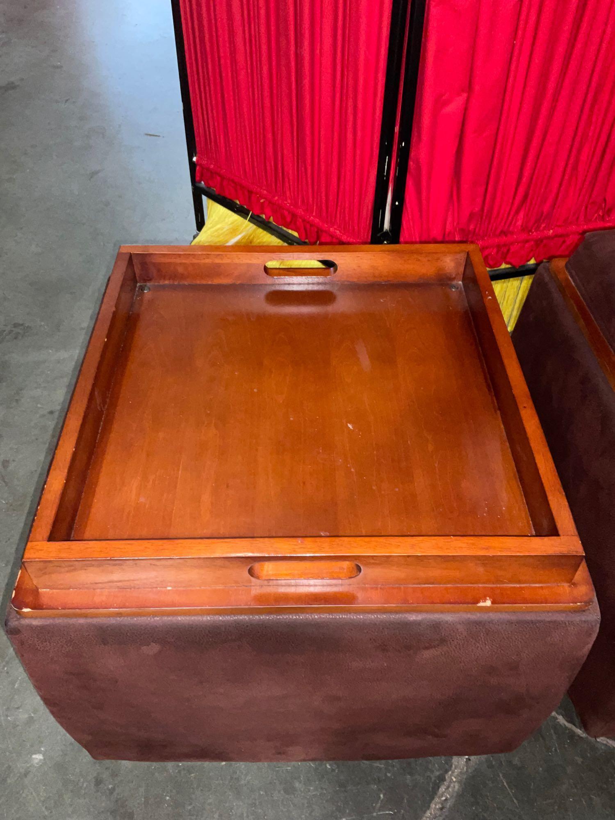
Measured along its longest side, the tray handle cutout at (x=304, y=570) is about 3.5 inches.
Width-wise, the wooden serving tray at (x=300, y=445) comes in at 16.6 inches.
Measured in 3D, the distance from the wooden serving tray at (x=300, y=445) to the tray handle cutout at (x=304, y=570) is 5.1 inches.
